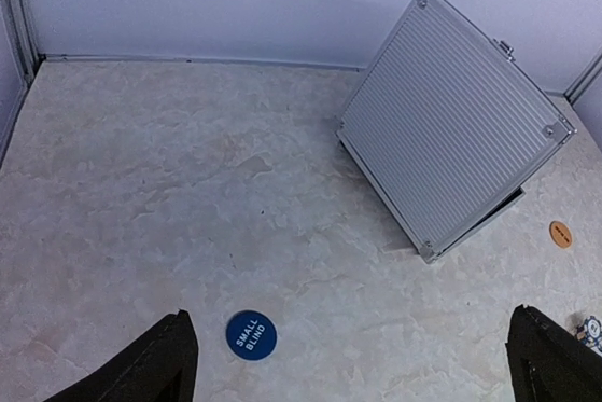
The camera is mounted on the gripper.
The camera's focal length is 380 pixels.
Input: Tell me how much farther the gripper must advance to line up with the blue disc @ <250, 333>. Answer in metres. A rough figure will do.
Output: 0.15 m
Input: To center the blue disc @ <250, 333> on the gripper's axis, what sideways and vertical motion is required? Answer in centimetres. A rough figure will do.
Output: left: 9 cm, down: 21 cm
